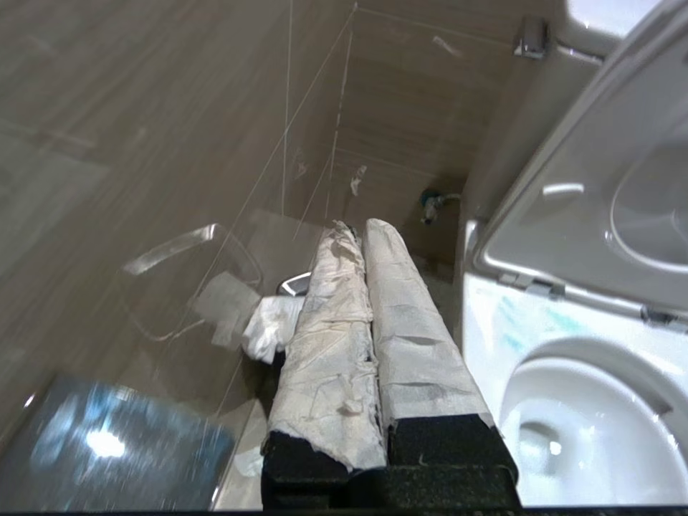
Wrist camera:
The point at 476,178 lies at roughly seventy-eight centimetres from the camera.
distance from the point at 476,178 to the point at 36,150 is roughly sixty-nine centimetres
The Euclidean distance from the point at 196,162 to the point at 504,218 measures forty-two centimetres.
